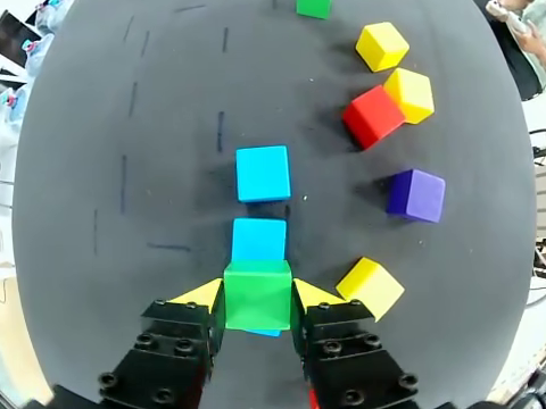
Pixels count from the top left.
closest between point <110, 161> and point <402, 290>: point <402, 290>
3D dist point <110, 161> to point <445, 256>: 30cm
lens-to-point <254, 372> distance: 16cm
